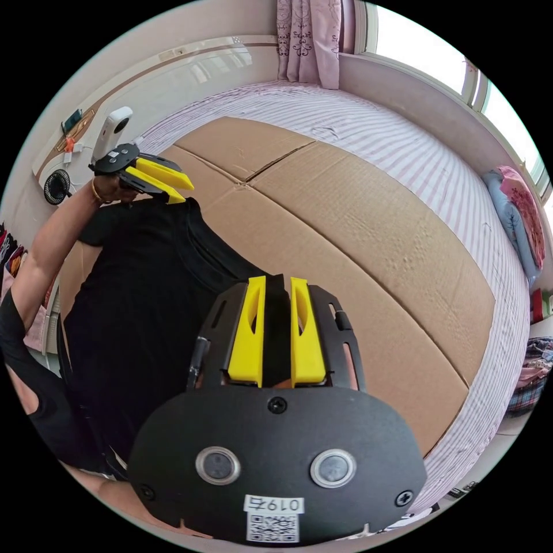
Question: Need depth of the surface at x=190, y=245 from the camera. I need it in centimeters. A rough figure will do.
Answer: Approximately 30 centimeters.

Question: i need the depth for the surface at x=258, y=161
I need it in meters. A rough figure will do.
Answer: Approximately 0.38 meters.

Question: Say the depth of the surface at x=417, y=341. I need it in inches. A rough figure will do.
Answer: Approximately 9 inches.

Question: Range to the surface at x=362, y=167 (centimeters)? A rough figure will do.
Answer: Approximately 35 centimeters.

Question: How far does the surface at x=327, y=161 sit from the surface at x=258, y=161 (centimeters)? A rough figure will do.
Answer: Approximately 19 centimeters.

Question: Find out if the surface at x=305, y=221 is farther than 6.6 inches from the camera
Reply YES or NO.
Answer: YES.

